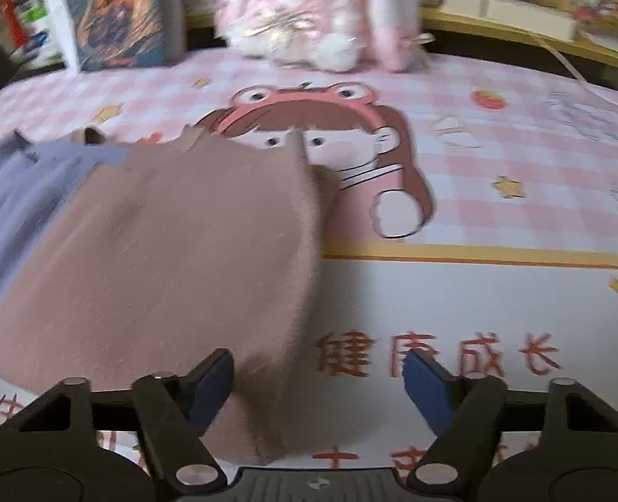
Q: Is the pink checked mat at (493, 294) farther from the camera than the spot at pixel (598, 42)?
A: no
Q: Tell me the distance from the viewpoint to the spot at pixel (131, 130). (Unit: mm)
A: 361 millimetres
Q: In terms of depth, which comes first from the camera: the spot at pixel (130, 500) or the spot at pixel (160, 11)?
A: the spot at pixel (130, 500)
